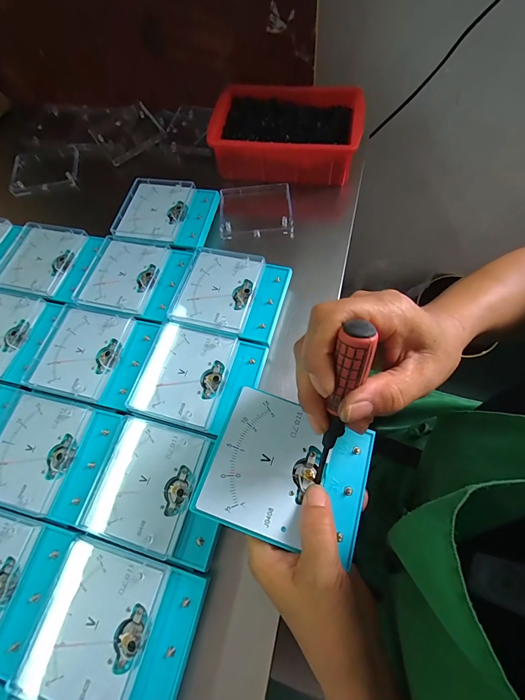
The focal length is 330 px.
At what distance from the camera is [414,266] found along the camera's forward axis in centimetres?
90.6

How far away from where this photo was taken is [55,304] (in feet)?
1.225

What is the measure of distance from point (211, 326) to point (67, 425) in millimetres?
166

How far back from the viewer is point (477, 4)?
1.931 feet

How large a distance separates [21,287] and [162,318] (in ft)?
0.570

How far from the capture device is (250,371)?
327 millimetres

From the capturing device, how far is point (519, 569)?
0.175 m

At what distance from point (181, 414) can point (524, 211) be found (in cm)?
85.0

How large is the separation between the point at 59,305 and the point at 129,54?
0.391 metres

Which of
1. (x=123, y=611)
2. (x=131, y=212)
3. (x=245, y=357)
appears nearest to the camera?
(x=123, y=611)

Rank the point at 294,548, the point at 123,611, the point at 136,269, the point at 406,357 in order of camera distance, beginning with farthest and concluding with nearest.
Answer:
the point at 136,269, the point at 123,611, the point at 294,548, the point at 406,357

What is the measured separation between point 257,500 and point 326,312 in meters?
0.142

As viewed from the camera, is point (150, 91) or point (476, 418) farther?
point (150, 91)

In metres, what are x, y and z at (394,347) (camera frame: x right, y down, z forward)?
(0.071, -0.001, 0.176)

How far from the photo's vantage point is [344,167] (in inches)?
16.99

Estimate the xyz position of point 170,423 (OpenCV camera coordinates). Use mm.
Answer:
(-85, 68, 302)

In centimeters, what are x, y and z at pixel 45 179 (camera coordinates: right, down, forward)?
(-33.3, -26.2, 50.1)

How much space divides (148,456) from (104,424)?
0.057m

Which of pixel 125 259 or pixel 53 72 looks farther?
pixel 53 72

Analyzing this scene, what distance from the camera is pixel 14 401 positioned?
327 millimetres

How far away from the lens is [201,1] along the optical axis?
1.290 feet

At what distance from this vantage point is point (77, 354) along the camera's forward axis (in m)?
0.341

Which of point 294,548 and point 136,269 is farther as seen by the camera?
point 136,269
